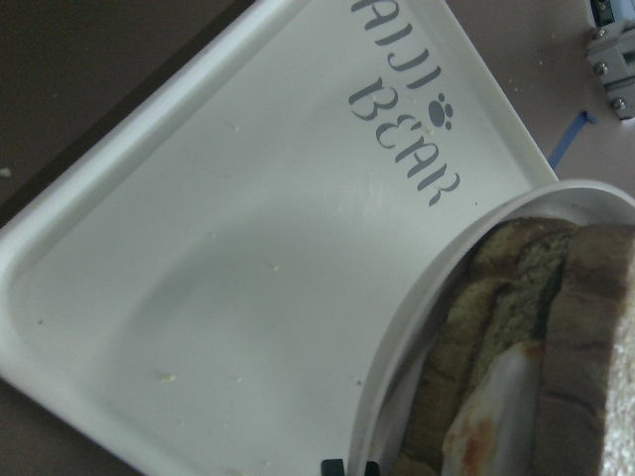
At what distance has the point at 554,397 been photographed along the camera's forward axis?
11.0 centimetres

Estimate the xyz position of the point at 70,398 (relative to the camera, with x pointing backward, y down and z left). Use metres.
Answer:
(-0.165, 0.057, 0.089)

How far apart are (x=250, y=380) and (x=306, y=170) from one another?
101mm

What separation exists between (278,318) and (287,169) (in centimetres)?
7.1

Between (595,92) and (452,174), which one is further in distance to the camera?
(595,92)

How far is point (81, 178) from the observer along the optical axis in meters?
0.172

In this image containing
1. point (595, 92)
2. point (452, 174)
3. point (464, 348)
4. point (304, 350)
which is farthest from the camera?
point (595, 92)

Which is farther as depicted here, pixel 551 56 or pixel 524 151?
pixel 551 56

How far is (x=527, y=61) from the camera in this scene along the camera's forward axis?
317 millimetres

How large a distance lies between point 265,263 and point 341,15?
136mm

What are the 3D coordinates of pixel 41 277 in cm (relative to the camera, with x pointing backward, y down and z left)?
(-16.4, 1.3, 9.9)

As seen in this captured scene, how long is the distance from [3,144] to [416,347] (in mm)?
160

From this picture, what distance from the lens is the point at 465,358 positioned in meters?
0.135

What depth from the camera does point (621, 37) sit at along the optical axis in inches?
13.24

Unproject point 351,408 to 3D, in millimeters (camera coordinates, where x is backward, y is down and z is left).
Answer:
(-229, 83, -17)

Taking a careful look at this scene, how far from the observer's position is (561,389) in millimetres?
109

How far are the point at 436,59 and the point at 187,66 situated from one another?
15.1cm

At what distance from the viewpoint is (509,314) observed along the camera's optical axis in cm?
13.1

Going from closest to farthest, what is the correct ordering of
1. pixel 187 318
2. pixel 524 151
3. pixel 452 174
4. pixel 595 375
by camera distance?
pixel 595 375, pixel 187 318, pixel 452 174, pixel 524 151

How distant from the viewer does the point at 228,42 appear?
0.681 ft

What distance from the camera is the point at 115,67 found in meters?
0.184

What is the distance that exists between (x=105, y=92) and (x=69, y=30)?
0.026 meters

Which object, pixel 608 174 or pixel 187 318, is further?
pixel 608 174
